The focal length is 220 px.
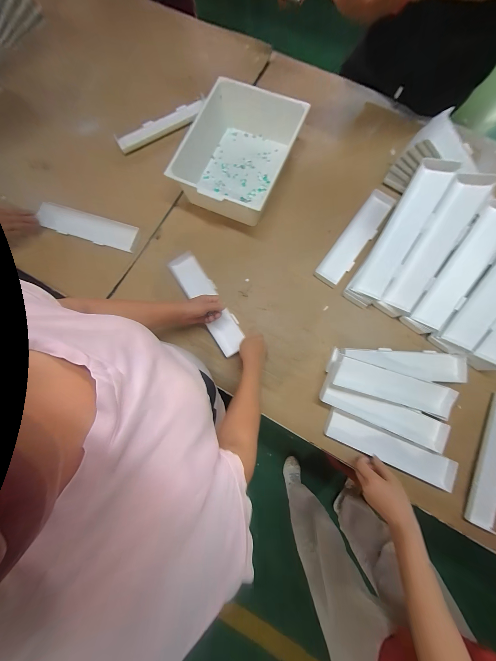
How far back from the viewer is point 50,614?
119mm

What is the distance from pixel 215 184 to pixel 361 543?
1.50 m

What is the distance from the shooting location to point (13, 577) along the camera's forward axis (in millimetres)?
118

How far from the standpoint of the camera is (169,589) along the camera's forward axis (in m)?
0.15

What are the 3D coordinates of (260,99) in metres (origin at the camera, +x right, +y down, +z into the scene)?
(0.036, -0.678, 0.660)

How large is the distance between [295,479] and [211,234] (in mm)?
1240

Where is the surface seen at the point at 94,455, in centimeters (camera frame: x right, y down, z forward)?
(-11.6, 9.5, 17.0)

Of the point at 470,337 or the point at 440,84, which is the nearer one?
the point at 470,337

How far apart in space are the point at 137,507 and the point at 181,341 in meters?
0.50

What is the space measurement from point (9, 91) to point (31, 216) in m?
0.59

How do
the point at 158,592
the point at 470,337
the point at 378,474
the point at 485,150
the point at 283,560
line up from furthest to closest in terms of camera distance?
the point at 283,560, the point at 485,150, the point at 470,337, the point at 378,474, the point at 158,592

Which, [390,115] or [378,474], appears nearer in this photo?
[378,474]

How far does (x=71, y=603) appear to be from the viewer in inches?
4.93

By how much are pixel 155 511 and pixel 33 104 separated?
1.35 metres

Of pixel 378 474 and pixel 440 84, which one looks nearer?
pixel 378 474

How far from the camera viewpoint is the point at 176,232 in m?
0.70

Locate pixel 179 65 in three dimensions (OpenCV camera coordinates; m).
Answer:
(-0.290, -1.118, 0.948)

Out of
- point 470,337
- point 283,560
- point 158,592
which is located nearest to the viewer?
point 158,592

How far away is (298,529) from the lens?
87.6 centimetres

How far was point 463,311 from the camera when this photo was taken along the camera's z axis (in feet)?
1.88

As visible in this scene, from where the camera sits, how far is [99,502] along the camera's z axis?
156 mm

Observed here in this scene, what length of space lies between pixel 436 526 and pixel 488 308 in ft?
5.68

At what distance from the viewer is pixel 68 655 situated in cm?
11.5
